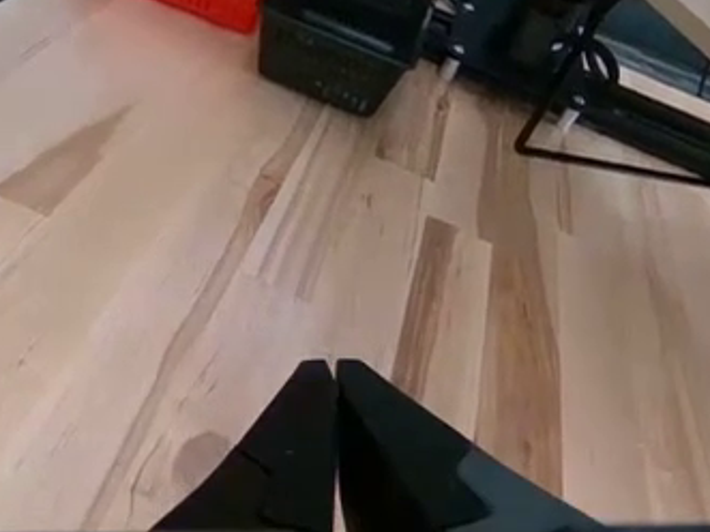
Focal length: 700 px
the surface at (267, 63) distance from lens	48.4 centimetres.
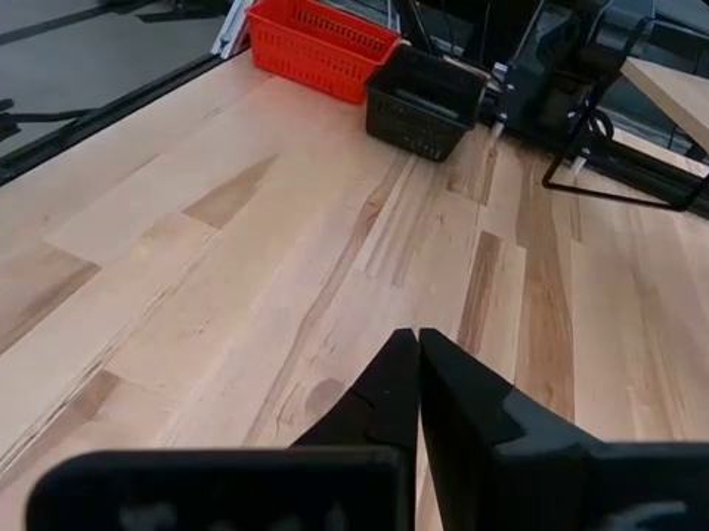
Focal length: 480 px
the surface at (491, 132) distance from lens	57.8 centimetres.
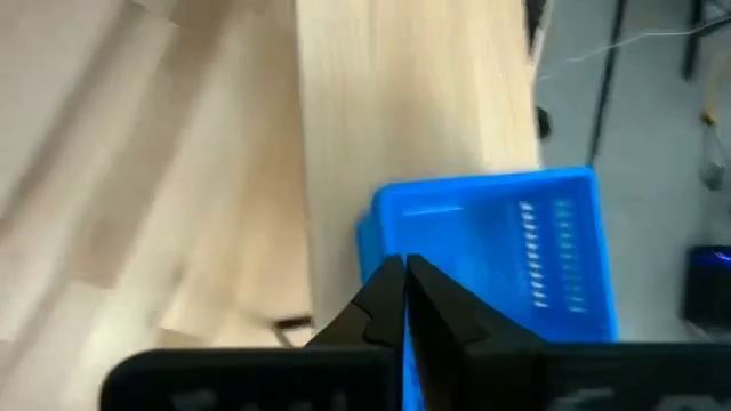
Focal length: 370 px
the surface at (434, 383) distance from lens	7.6 centimetres.
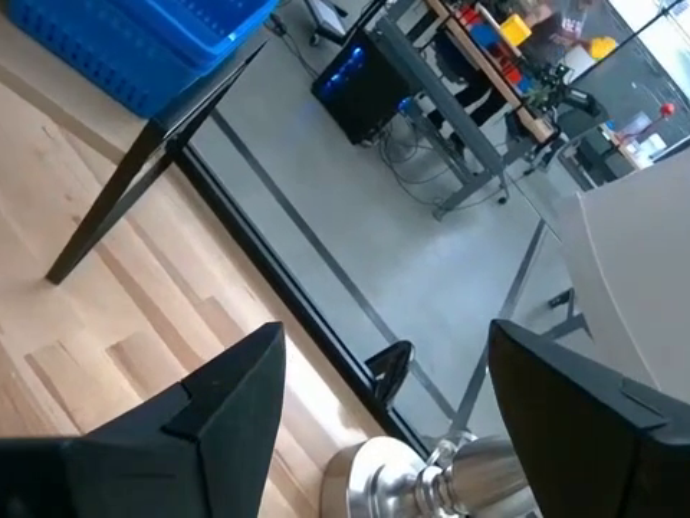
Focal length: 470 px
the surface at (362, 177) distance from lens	284.3 centimetres.
